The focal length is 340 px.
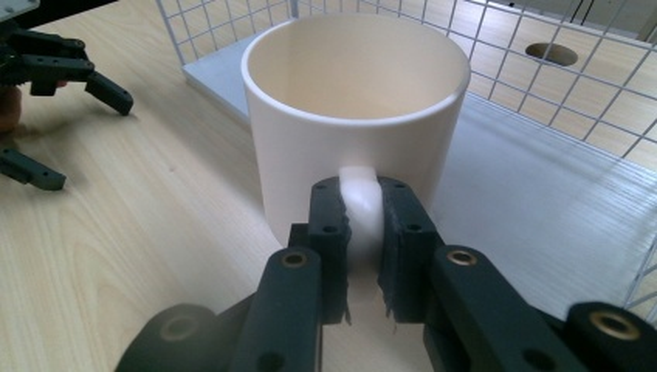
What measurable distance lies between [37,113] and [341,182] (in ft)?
1.245

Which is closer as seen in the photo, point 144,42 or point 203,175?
point 203,175

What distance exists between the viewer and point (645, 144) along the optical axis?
0.262 m

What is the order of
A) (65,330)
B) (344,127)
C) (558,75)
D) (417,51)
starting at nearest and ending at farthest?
(344,127)
(417,51)
(65,330)
(558,75)

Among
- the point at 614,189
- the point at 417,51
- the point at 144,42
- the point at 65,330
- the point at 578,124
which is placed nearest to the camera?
the point at 417,51

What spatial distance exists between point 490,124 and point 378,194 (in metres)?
0.213

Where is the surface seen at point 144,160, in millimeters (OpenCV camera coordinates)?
(-152, -22, 279)

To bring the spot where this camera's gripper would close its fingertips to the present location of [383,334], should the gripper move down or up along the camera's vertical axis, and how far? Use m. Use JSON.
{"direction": "down", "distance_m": 0.071}

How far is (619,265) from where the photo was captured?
0.597 feet

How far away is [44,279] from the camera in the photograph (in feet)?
0.691

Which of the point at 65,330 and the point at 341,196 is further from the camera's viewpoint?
the point at 65,330

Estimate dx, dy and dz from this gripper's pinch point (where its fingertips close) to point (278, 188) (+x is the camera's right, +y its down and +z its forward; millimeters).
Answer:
(-28, -8, 21)

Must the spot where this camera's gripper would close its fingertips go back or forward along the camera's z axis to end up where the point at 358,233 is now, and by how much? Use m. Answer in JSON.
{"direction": "back", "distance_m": 0.028}

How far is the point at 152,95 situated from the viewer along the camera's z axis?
1.120 ft

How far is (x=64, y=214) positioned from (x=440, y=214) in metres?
0.266

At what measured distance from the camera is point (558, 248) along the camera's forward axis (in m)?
0.190

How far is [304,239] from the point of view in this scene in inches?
3.29

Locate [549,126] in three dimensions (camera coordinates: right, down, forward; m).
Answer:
(0.171, -0.047, 0.257)

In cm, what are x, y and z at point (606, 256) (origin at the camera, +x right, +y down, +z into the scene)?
(15.6, 3.9, 18.6)

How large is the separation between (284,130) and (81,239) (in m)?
0.212

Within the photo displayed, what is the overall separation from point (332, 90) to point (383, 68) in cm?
2.9

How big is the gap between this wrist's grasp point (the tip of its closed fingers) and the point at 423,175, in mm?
27

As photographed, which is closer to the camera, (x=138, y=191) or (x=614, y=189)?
(x=614, y=189)

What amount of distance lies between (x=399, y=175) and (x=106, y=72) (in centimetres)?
40.3

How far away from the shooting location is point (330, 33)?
6.50 inches

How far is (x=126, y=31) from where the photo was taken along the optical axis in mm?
442

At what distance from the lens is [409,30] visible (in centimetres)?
15.2
